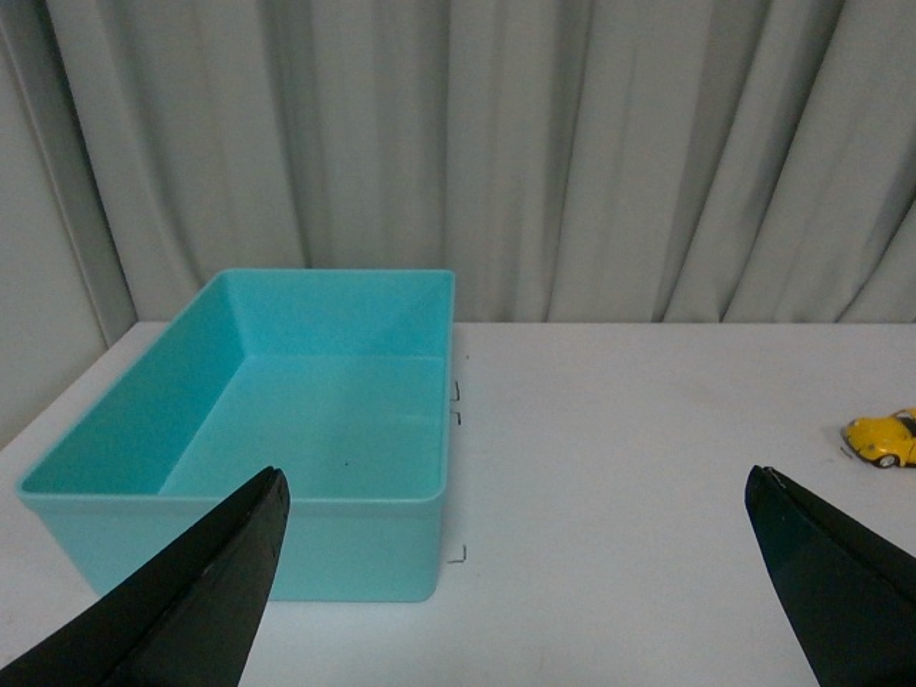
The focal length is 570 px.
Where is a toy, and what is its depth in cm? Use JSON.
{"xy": [883, 437], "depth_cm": 47.5}
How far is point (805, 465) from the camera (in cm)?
49.1
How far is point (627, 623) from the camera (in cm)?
35.9
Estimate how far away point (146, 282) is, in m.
0.62
